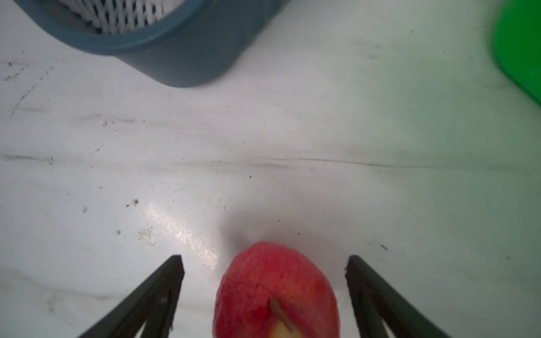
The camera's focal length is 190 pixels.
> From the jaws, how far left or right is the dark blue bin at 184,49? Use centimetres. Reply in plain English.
The sideways correction needed to align the end effector with the dark blue bin at 184,49 is 3.9cm left.
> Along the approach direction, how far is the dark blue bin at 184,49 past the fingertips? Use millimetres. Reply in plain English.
Counting only the direction the gripper points, the dark blue bin at 184,49 is ahead of the jaw tips by 40mm.
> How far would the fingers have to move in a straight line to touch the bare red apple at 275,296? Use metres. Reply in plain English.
The gap from the gripper tips to the bare red apple at 275,296 is around 0.027m.
